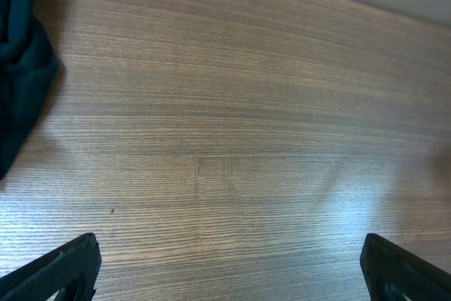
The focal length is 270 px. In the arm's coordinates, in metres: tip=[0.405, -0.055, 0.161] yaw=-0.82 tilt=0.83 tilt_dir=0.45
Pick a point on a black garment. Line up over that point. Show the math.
Black garment: at (7, 38)
Spot straight below the gripper: (174, 245)
Error right in the image ~ -0.158 m
Error up in the image ~ 0.166 m
Image right, in the arm's axes = (cos(yaw), sin(yaw)) = (cos(-0.82), sin(-0.82)) = (0.682, -0.731)
Image up, in the arm's axes = (-sin(yaw), cos(yaw)) = (0.731, 0.682)
Move = error right * image right + error up * image up = -0.158 * (0.682, -0.731) + 0.166 * (0.731, 0.682) = (0.014, 0.229) m
Goal = tip + move = (0.405, -0.055) + (0.014, 0.229) = (0.419, 0.174) m
Length of the move = sqrt(0.014**2 + 0.229**2) = 0.229 m
Lined up to begin with (within 0.02 m)? 0.229 >= 0.02, so no
